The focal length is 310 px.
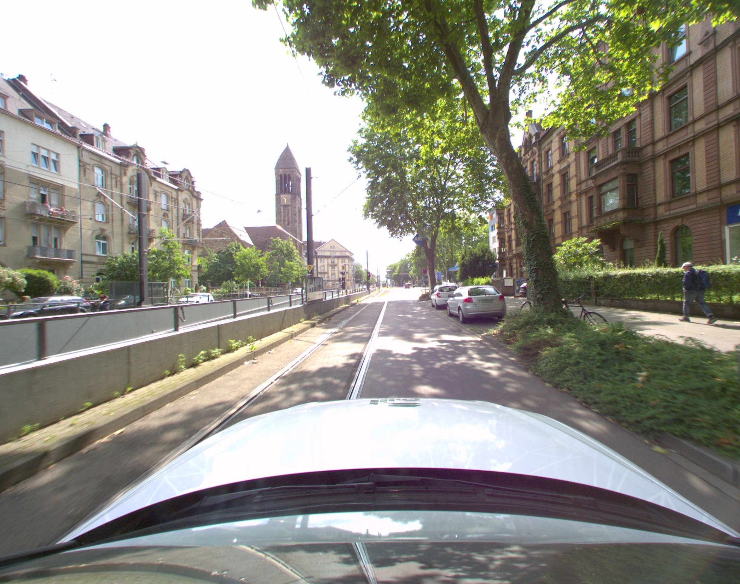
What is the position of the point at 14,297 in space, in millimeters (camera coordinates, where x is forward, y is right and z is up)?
(26830, -28551, -408)

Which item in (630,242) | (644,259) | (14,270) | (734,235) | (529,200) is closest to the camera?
(529,200)

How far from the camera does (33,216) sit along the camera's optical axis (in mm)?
27589

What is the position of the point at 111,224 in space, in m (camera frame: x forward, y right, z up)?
(35.53, -28.22, 7.33)

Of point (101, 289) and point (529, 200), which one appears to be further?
point (101, 289)

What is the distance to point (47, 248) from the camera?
1158 inches

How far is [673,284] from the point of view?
32.8ft

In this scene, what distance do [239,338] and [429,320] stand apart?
25.4ft

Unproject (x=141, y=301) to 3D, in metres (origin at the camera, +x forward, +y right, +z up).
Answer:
(15.13, -10.63, -0.40)

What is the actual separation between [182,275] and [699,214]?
37.6 meters

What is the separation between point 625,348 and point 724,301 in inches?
316

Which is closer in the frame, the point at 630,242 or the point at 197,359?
the point at 197,359

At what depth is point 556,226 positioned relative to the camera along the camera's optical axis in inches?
1102

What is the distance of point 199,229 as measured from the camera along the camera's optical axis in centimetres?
5023

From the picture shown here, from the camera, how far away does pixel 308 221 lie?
569 inches

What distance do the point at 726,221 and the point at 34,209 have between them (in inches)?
1865

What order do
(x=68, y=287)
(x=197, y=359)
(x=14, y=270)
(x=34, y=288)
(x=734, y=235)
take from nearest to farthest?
(x=197, y=359), (x=734, y=235), (x=34, y=288), (x=14, y=270), (x=68, y=287)

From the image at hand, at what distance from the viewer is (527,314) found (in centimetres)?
706

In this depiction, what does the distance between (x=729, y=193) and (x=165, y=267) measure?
40.3 m

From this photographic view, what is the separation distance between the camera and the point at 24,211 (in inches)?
1084

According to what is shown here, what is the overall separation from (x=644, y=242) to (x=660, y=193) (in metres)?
2.92

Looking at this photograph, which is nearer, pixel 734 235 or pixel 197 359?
pixel 197 359

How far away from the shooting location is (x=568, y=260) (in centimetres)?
1871
